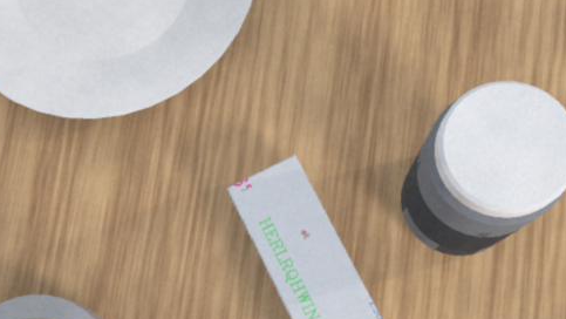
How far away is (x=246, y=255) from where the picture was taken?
506 millimetres

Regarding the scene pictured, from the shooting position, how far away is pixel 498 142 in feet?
1.26

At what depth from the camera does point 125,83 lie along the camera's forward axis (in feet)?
1.72

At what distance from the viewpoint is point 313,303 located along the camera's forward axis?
0.46 metres

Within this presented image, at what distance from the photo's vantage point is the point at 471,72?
53.3cm

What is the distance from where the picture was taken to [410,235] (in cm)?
50.7

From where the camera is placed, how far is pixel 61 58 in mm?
537

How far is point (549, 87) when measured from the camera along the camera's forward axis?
0.53 metres
